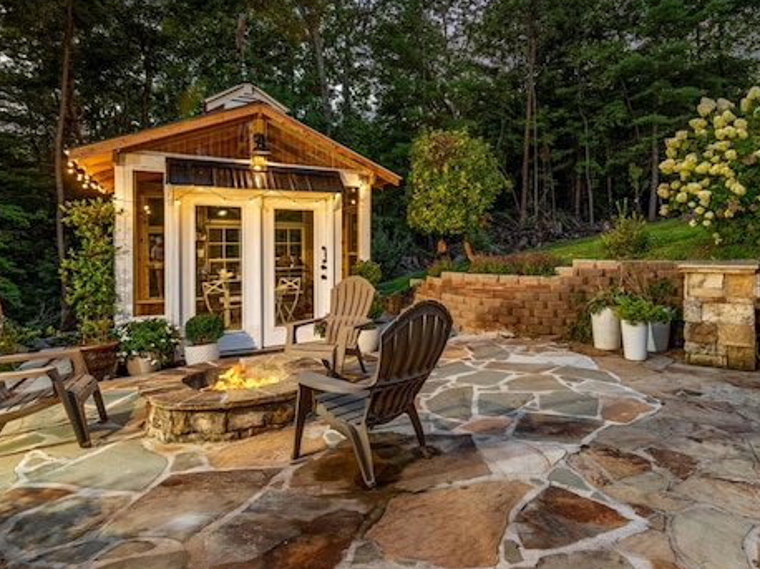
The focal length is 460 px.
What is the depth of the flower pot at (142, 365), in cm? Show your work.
Edge pixels: (126, 366), (158, 363)
True span ≈ 35.9 cm
Span in the image = √((158 − 126)² + (366 − 363)²) = 32 px
Depth = focal length × true span / span in the image = 460 × 35.9 / 32 = 516.1 cm
